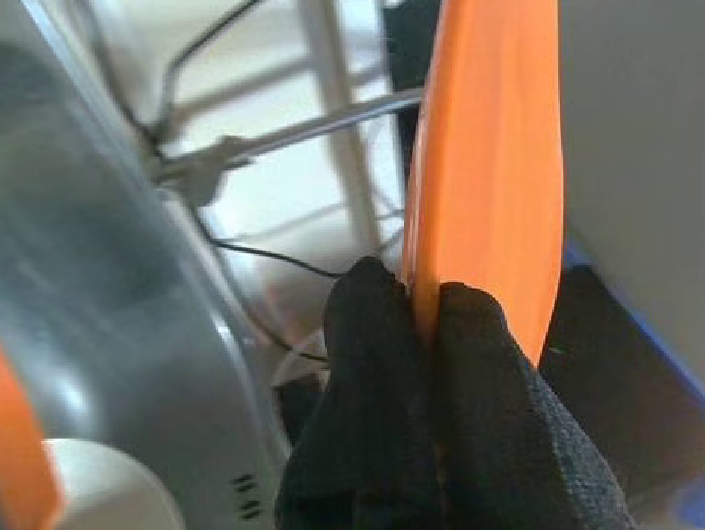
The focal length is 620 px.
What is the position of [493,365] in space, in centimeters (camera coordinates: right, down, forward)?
(1.7, 1.2, 7.1)

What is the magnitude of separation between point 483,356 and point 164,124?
51.2 centimetres

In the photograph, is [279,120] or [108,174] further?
[279,120]

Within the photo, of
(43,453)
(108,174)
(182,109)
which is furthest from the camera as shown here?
(182,109)

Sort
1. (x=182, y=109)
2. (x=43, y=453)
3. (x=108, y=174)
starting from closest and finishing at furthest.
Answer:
1. (x=43, y=453)
2. (x=108, y=174)
3. (x=182, y=109)

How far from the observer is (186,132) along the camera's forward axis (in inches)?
22.22

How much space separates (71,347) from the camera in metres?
0.552

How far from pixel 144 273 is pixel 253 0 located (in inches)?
9.75

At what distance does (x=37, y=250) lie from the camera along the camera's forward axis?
1.540ft

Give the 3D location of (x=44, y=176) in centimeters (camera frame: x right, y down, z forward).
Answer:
(-21.5, -6.2, 42.3)

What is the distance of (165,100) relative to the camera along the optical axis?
0.531m

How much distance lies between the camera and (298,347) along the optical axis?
77.6 centimetres

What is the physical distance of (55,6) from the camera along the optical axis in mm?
409

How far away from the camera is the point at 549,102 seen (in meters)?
0.199

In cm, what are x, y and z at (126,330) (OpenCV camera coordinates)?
(-21.3, 6.2, 56.9)

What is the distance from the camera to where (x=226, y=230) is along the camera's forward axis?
683 millimetres

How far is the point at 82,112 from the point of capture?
0.403 metres

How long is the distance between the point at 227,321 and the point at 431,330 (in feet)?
1.882

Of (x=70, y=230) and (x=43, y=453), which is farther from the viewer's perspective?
(x=70, y=230)

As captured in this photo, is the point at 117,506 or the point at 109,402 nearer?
the point at 117,506

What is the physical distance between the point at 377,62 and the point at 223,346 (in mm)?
318

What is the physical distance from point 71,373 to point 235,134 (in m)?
0.272

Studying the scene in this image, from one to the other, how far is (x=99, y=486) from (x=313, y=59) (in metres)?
0.405
